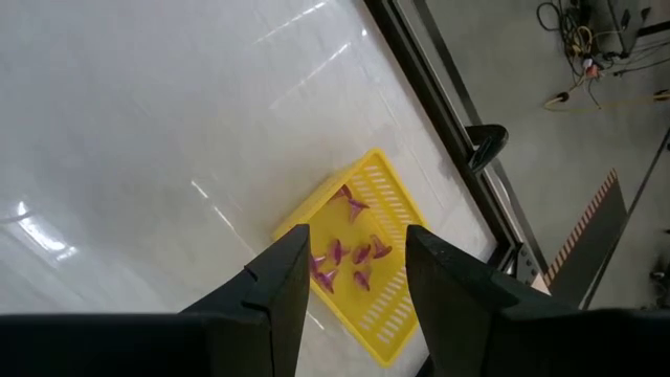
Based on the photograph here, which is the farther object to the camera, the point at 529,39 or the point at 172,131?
the point at 529,39

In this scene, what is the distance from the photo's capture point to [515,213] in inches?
77.21

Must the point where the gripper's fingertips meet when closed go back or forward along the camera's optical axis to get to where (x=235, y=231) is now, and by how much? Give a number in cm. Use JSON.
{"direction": "forward", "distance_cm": 16.2}

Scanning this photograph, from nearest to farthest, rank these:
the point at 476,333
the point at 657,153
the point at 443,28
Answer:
the point at 476,333 → the point at 443,28 → the point at 657,153

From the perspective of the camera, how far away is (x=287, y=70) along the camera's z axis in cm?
29.1

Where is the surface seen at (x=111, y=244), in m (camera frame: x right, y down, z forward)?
(-0.148, 0.039, 0.226)

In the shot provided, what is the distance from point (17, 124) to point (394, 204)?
0.269 m

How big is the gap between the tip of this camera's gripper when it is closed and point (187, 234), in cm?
18.6

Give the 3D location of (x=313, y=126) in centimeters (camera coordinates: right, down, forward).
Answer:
(-1.7, -5.4, 30.7)

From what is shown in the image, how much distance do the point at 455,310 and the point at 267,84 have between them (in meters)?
0.250

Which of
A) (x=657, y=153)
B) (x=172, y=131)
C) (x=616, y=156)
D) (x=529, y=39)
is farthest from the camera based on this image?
(x=657, y=153)

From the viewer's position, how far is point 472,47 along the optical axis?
1730 millimetres

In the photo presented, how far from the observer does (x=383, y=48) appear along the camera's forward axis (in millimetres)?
346

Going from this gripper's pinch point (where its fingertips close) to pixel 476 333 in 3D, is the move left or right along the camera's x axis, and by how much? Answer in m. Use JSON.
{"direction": "right", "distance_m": 0.018}

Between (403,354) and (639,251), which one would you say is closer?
(403,354)

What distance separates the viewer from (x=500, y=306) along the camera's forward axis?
0.061 meters

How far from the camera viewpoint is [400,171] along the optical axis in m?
0.364

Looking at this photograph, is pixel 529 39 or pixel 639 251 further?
pixel 639 251

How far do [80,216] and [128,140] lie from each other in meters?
0.057

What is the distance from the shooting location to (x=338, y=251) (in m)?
0.317

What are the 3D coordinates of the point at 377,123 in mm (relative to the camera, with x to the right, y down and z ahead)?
(45, -64, 345)

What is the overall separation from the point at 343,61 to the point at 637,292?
3836mm

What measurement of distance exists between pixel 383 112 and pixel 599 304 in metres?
3.121

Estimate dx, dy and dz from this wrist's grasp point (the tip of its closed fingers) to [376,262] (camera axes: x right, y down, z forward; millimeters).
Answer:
(33, 57, 231)

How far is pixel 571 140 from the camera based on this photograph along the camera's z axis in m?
2.292

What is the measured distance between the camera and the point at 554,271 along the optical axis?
2.205 m

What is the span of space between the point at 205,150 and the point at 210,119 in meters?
0.023
